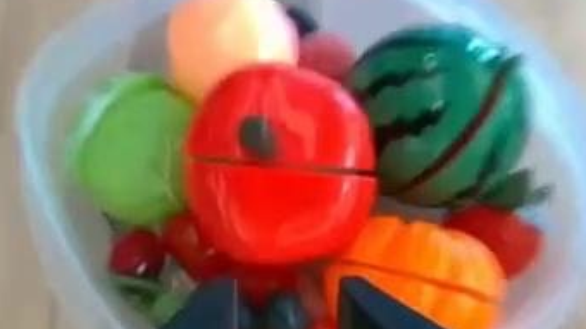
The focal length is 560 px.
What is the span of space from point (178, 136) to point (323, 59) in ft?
0.176

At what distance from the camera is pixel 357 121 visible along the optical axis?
5.84 inches

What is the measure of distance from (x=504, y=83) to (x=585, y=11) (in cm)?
14.7

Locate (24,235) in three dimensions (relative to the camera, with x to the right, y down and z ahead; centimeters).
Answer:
(-9.8, 2.6, 19.4)

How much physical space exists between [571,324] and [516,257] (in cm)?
6.3

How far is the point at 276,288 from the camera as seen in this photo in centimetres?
15.4

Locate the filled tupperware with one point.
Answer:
(33, 99)

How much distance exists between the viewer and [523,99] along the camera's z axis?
6.40 inches

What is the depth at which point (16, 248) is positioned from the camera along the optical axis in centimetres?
19.2

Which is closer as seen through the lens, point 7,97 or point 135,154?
point 135,154

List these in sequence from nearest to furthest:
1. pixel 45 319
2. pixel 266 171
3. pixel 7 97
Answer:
1. pixel 266 171
2. pixel 45 319
3. pixel 7 97

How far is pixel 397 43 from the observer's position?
171mm

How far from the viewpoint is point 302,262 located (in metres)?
0.150

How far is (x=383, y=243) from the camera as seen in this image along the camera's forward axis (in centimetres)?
15.3

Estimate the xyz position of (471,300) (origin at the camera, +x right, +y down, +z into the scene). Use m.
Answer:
(0.046, 0.036, 0.148)

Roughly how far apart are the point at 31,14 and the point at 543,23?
23.1 centimetres

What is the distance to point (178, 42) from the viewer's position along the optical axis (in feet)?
0.592

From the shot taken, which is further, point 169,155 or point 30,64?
point 30,64
